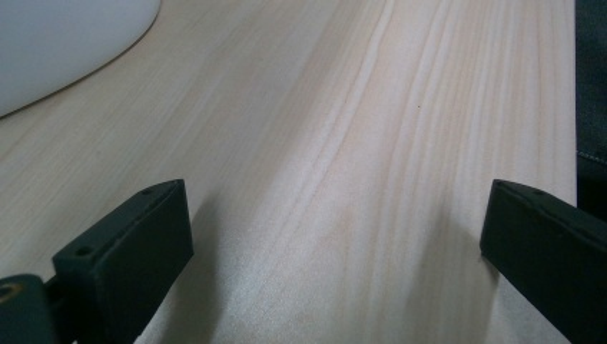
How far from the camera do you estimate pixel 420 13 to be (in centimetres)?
15.1

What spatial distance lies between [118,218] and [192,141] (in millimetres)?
57

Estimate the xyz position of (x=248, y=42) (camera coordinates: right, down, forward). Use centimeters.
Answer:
(-2.5, -5.9, 14.1)

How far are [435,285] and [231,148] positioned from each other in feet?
0.27

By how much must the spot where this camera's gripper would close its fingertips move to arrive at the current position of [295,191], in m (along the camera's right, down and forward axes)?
(-0.012, -0.001, -0.006)

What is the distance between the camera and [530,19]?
0.491ft

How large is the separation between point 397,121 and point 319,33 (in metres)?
0.06

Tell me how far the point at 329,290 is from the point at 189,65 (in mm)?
108

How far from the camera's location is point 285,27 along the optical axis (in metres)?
0.14

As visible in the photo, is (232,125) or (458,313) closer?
(458,313)

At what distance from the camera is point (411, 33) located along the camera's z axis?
0.472ft

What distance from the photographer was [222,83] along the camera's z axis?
0.425ft

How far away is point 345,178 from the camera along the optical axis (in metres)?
0.11

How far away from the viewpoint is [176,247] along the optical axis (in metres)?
0.08

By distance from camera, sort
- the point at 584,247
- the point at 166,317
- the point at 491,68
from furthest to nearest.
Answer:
the point at 491,68, the point at 166,317, the point at 584,247

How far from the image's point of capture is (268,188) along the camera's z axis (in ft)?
0.35

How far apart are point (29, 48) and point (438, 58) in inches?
6.31

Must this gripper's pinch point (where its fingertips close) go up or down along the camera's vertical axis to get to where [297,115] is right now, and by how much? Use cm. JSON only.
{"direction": "up", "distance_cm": 3.0}

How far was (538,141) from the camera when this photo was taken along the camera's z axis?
11.7cm

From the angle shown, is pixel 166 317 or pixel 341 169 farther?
pixel 341 169

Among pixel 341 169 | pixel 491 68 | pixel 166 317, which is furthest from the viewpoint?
pixel 491 68

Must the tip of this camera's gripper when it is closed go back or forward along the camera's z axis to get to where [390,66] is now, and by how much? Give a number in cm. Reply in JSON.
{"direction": "forward", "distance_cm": 2.1}

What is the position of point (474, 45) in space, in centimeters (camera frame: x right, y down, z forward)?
(7.8, -5.8, 14.1)

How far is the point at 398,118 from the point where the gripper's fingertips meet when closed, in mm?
41

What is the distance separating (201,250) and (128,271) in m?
0.04

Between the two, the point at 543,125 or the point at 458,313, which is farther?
the point at 543,125

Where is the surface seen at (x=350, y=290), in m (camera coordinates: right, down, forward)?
(0.014, 0.035, 0.093)
